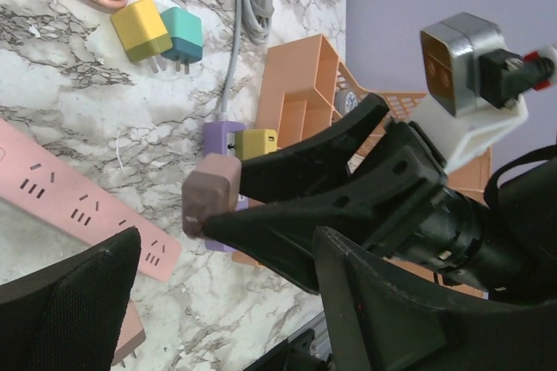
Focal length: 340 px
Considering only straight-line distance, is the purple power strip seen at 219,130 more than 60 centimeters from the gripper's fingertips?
No
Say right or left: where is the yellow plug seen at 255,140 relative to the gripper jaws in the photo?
Right
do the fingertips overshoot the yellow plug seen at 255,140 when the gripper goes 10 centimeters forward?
No
